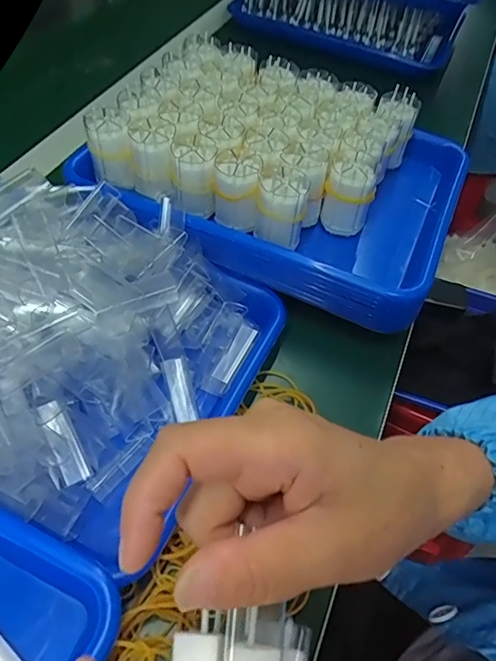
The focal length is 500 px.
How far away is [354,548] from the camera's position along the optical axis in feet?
0.573

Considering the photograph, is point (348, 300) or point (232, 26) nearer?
point (348, 300)

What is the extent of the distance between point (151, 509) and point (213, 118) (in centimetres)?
36.9

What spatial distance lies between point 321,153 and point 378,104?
0.106 m

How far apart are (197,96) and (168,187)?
0.095 metres

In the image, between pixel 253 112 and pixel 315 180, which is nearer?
pixel 315 180

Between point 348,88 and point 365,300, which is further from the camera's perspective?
point 348,88

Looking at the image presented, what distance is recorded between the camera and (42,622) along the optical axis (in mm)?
281

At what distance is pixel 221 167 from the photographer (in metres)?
0.401

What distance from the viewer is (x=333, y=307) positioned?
404 mm

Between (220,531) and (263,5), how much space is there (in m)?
0.810

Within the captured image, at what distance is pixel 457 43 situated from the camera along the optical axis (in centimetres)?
83.2

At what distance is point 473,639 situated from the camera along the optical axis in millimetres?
291

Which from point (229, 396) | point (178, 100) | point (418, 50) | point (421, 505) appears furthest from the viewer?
point (418, 50)

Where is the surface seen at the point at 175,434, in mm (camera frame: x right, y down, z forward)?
(-24, 35, 167)

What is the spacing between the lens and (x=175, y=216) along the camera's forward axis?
0.410m

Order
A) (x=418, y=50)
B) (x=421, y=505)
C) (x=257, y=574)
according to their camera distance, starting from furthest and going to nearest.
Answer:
1. (x=418, y=50)
2. (x=421, y=505)
3. (x=257, y=574)

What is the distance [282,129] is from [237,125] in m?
0.040

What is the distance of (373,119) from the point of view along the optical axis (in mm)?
454

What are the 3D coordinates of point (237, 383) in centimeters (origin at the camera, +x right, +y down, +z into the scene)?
(-0.8, 4.1, 38.1)

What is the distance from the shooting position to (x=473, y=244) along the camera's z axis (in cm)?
129.4

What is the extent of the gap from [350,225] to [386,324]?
9.9 centimetres

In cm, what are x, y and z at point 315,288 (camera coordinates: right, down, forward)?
(5.4, -3.4, 40.0)
